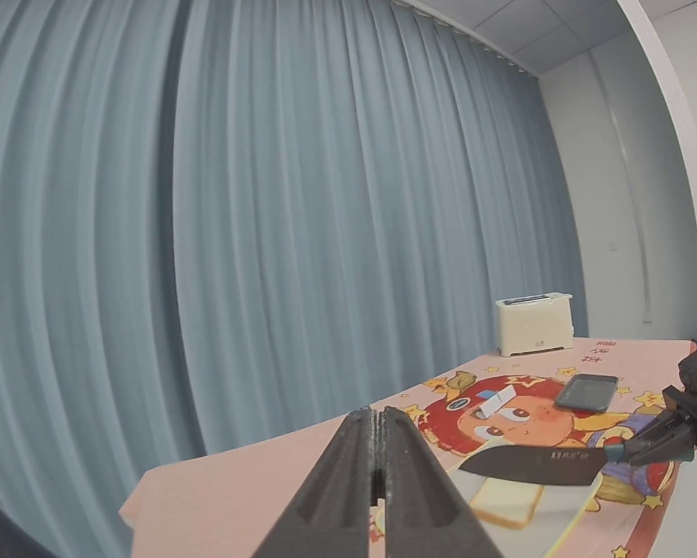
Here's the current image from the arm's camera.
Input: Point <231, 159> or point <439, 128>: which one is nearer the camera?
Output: That would be point <231, 159>.
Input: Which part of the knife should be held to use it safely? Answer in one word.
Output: Handle
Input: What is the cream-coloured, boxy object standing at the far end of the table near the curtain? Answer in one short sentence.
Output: It is a toaster.
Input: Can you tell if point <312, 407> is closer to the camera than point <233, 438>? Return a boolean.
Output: false
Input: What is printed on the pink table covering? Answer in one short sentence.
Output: It has a colourful cartoon character surrounded by yellow stars.
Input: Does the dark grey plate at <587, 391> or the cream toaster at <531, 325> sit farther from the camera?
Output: The farther one is the cream toaster.
